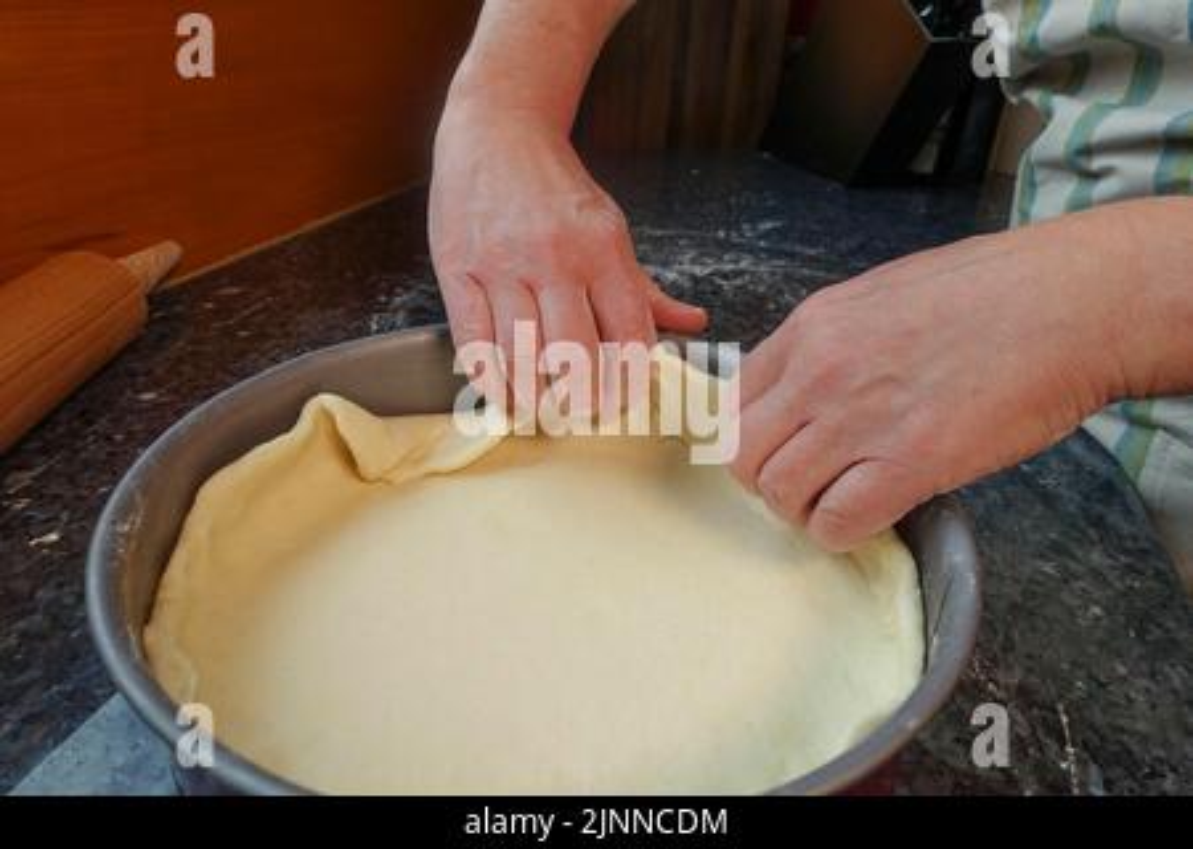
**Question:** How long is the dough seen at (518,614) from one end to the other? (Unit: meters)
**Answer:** 0.23 m

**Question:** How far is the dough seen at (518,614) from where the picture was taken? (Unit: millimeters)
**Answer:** 437 mm

